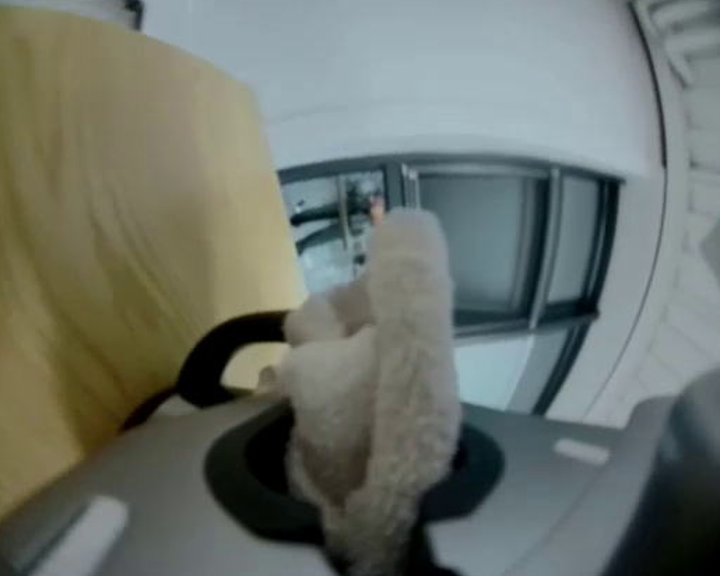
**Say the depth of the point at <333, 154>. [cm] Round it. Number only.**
66

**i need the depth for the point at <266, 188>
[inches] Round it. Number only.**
13

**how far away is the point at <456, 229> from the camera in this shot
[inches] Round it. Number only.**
43

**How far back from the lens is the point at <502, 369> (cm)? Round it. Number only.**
124

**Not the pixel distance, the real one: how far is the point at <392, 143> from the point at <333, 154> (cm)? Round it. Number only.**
21

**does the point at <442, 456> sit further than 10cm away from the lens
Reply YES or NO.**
NO

